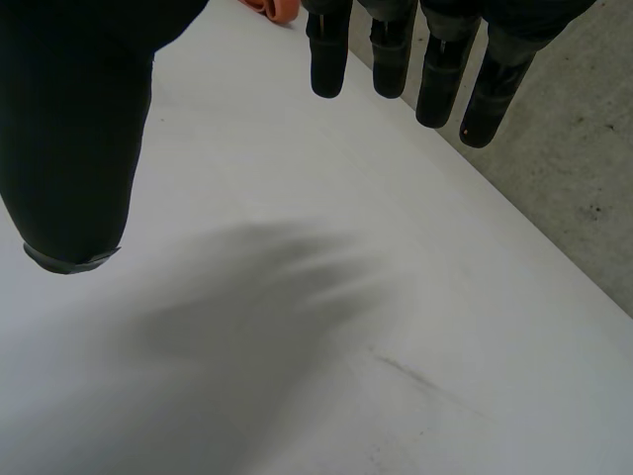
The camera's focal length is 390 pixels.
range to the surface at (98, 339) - 15.0 centimetres.
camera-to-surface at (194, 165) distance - 25.6 centimetres.
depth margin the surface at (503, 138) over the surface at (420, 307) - 36.5 centimetres.
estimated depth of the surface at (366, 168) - 40.1 centimetres.
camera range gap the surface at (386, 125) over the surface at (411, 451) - 36.5 centimetres.
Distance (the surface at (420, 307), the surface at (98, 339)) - 20.6 centimetres.
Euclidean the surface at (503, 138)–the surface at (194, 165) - 56.5 centimetres.
